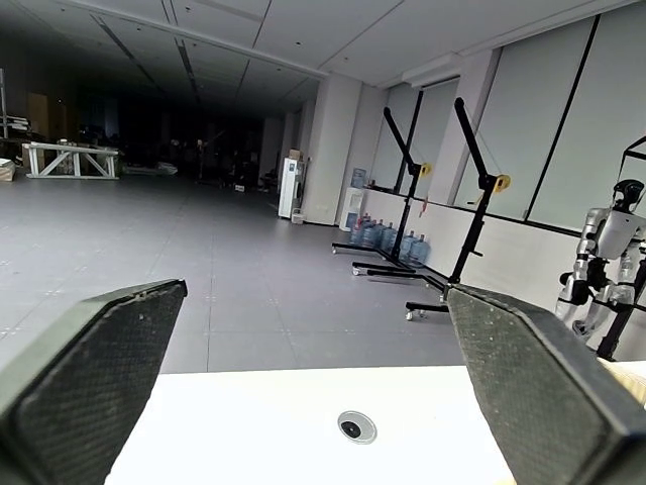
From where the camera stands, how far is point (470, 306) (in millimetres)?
83

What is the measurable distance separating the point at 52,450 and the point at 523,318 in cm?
8.7

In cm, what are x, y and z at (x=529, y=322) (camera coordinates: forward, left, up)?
(6.3, -4.2, -1.2)

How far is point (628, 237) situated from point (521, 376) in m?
2.106

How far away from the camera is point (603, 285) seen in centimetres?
161.5

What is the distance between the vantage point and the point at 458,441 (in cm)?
45.3

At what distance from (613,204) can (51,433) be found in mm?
2189

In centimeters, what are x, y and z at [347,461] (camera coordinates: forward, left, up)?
(38.9, -3.1, -24.8)

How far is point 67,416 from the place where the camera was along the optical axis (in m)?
0.051

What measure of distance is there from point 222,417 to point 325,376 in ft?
0.599

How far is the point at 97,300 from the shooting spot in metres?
0.067

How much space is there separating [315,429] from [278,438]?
5.3 centimetres

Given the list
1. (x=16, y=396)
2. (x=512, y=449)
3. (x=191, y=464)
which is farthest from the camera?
(x=191, y=464)

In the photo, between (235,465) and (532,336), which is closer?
(532,336)

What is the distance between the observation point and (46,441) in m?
0.046

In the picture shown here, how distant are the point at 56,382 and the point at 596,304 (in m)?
2.256

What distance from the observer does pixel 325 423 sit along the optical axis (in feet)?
1.435

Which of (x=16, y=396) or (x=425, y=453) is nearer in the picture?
(x=16, y=396)

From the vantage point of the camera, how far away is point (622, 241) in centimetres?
154.6

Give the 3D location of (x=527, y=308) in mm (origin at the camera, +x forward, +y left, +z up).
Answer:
(67, -44, -10)

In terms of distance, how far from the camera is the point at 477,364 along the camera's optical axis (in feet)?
0.259

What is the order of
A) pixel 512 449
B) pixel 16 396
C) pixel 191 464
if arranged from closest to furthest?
1. pixel 16 396
2. pixel 512 449
3. pixel 191 464
